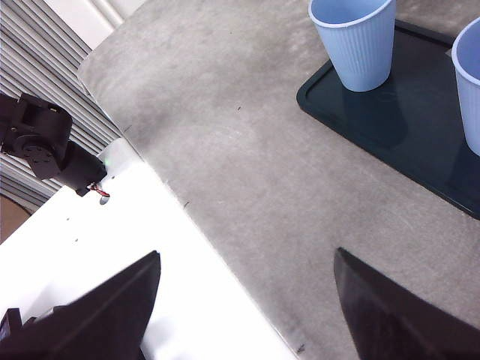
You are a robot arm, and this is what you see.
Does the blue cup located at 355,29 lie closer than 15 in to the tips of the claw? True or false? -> true
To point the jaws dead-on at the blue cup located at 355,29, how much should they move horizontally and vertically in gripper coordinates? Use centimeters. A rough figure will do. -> right: 10, up: 9
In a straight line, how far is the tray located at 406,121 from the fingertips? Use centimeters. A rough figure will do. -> 30
